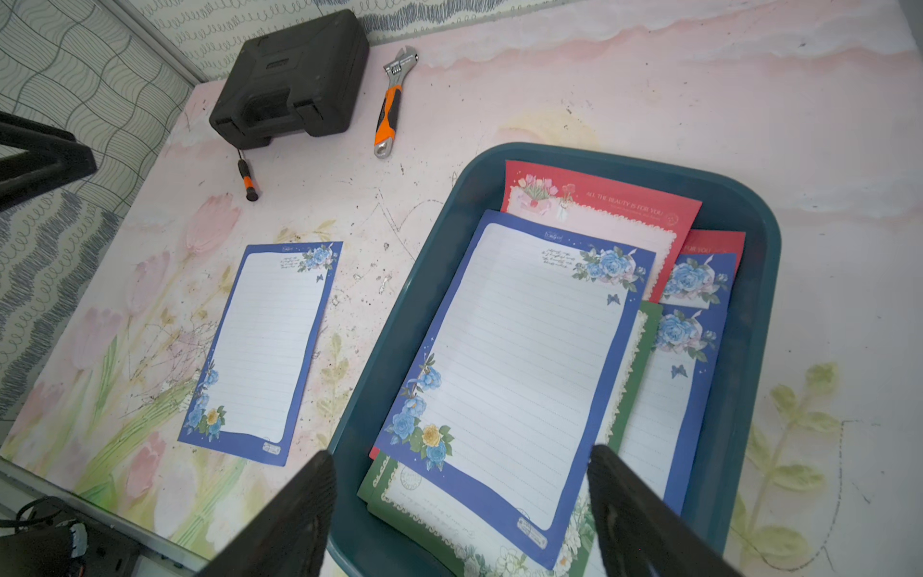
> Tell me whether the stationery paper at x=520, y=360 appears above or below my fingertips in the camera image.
Above.
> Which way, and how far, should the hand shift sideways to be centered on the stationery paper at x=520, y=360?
5.6 centimeters to the right.
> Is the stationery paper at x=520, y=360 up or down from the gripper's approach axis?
Down.
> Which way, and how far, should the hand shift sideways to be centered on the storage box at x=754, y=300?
19.6 centimeters to the right.
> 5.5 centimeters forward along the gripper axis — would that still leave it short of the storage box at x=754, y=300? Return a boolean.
True
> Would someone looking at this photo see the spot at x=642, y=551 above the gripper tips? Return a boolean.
False.
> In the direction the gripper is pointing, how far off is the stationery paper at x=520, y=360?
About 17.2 centimeters.
